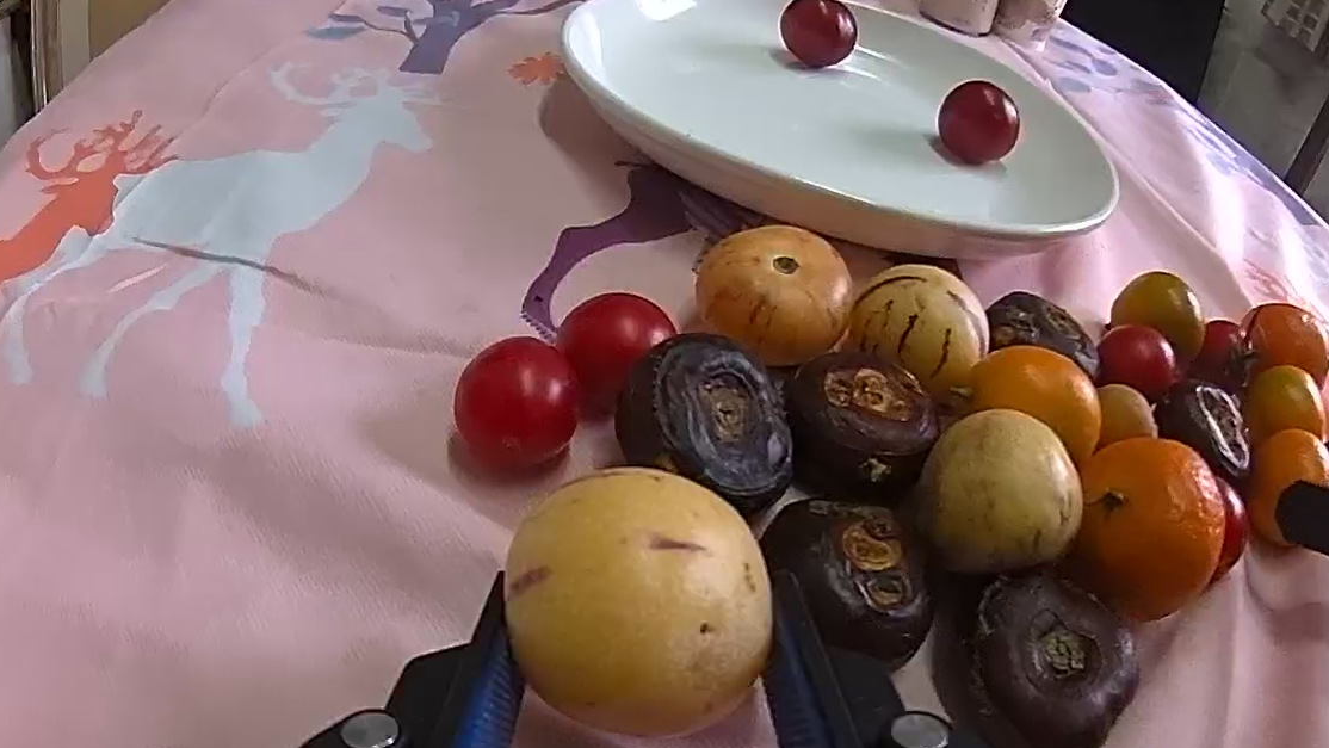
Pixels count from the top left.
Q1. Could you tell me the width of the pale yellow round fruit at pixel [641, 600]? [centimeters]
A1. Approximately 3.8cm.

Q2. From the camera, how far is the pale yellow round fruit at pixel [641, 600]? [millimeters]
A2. Approximately 92mm.

